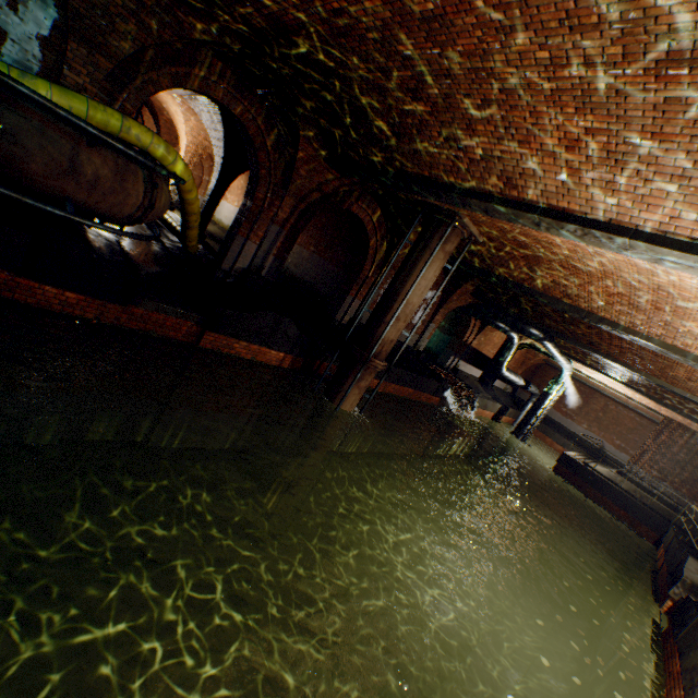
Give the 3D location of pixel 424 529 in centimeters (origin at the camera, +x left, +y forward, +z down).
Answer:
(-321, 1477, 764)

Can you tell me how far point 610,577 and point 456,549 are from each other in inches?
347

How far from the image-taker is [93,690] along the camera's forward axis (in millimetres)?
5422

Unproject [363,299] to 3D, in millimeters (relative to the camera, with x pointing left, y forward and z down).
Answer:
(-593, 14047, -1997)

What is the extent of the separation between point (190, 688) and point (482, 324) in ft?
63.9

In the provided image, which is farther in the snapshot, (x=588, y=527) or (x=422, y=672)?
(x=588, y=527)

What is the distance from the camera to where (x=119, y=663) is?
19.2 ft

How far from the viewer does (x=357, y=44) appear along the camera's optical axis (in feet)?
15.4

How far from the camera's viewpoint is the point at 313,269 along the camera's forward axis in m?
16.5

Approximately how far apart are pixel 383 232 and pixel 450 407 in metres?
11.0

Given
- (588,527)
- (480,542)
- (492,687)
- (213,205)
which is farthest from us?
(588,527)

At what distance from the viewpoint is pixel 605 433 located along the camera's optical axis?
91.5 ft

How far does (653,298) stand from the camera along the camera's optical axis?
6.81 metres

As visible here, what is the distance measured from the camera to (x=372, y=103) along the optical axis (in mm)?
5895

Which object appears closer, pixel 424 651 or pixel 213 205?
pixel 424 651

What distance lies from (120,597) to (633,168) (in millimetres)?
10399

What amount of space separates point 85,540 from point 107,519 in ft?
1.84

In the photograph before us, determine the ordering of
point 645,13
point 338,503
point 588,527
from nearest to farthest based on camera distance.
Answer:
1. point 645,13
2. point 338,503
3. point 588,527

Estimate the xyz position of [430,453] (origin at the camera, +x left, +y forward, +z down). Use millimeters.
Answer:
(-4784, 20547, 6132)

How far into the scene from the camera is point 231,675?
21.3 feet

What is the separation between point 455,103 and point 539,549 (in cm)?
2086

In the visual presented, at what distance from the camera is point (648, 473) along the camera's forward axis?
1841 centimetres

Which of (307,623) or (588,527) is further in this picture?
(588,527)
